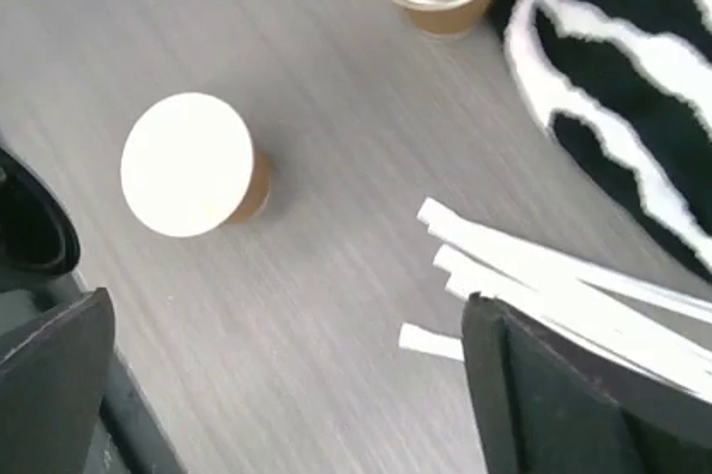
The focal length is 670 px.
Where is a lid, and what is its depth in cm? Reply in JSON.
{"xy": [185, 170], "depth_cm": 42.6}
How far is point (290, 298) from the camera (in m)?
0.50
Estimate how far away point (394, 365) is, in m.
0.47
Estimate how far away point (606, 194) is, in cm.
44.2
